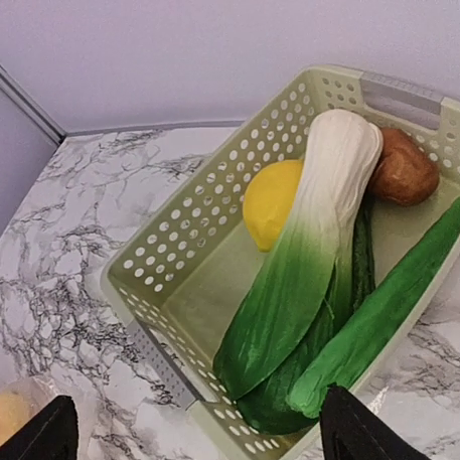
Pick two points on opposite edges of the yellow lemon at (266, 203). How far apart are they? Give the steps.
Actual size ≈ 7.2 cm
Edge pixels: (254, 241), (281, 161)
Size in the image = √((281 − 254)² + (241 − 161)²) = 84 px
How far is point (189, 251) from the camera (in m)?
0.329
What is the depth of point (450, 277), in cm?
22.3
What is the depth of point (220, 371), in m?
0.234
